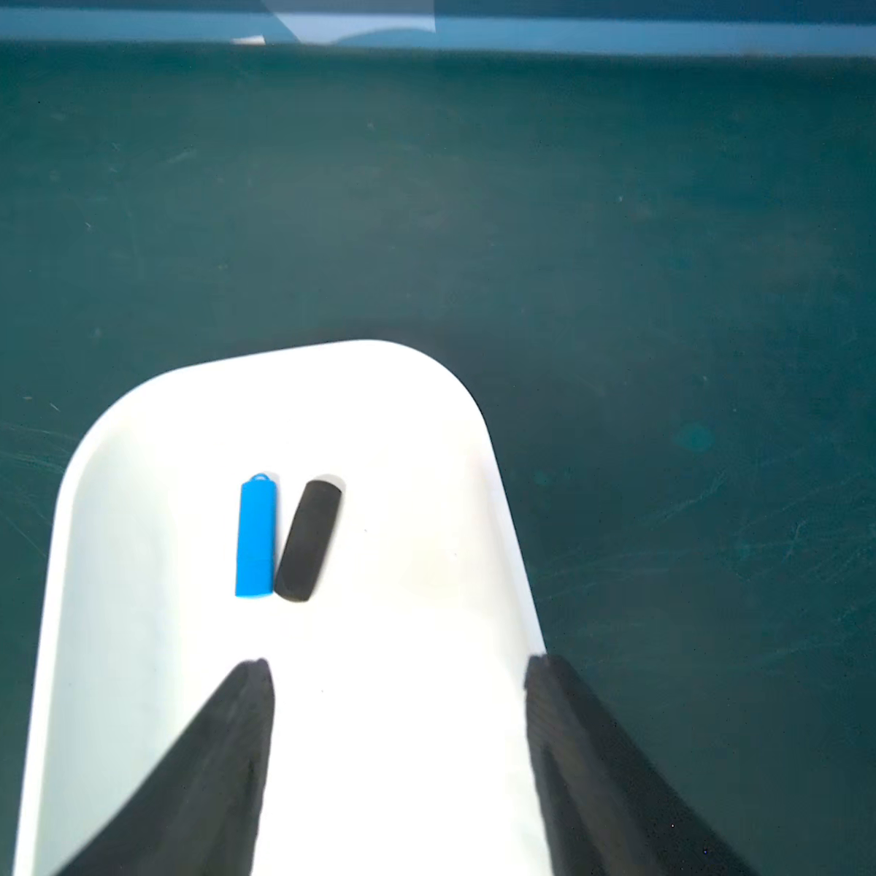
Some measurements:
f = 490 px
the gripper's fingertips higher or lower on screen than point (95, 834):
higher
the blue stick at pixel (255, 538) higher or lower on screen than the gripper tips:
higher
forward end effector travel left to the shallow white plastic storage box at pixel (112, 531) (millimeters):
103
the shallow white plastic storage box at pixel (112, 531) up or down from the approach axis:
down
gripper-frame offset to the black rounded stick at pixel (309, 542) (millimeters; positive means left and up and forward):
[39, -68, 127]
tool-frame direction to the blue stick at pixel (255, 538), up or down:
down
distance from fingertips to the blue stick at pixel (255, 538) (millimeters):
157
